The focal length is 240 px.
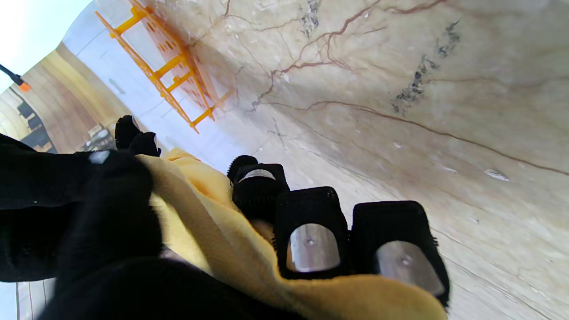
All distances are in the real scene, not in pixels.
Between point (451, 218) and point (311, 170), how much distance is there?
0.156 meters

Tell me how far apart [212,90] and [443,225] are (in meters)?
0.321

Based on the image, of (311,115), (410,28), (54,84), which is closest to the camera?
(410,28)

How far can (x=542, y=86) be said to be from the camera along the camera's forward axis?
0.064m

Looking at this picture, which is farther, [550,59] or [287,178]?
[287,178]

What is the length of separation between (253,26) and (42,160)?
0.130 meters

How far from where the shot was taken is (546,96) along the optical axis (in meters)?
0.065

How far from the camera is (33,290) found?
48.4 centimetres

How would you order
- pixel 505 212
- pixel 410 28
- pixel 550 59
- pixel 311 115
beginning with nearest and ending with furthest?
1. pixel 550 59
2. pixel 410 28
3. pixel 505 212
4. pixel 311 115

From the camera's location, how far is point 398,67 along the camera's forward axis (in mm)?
94

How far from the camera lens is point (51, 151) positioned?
65.6 cm

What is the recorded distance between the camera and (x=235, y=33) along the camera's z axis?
17.4 centimetres

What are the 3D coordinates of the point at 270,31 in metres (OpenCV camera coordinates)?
(-0.004, -0.079, 0.140)

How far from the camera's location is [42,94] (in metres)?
0.756

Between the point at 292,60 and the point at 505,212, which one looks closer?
the point at 505,212

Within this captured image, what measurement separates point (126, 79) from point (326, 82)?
79.8 cm

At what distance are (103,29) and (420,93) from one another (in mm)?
1013

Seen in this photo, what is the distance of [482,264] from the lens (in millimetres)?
151

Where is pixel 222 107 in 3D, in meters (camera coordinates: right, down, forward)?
(-0.090, -0.098, 0.391)

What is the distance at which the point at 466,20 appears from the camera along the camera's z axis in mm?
66

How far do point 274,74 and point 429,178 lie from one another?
12.0 cm

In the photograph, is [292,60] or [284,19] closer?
[284,19]

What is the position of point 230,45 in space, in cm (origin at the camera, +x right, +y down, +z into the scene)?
(-3.9, -9.9, 19.4)
